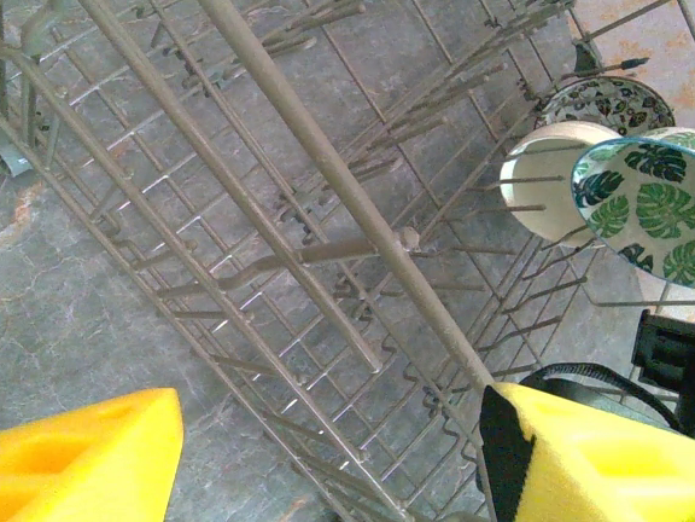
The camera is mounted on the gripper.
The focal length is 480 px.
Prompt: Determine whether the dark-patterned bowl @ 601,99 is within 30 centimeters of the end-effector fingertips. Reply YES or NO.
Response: NO

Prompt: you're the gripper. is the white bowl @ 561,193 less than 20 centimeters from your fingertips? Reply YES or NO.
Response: NO

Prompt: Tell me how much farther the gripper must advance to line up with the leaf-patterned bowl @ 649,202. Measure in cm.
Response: 25.4 centimeters

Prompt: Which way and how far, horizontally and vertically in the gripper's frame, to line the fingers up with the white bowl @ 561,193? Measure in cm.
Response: 19.9 centimeters right, then 7.5 centimeters down

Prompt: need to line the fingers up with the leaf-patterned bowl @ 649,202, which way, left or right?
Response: right

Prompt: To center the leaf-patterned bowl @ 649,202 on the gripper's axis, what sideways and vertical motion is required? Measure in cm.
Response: 23.3 centimeters right, then 5.8 centimeters down

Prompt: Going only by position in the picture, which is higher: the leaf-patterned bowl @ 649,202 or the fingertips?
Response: the leaf-patterned bowl @ 649,202

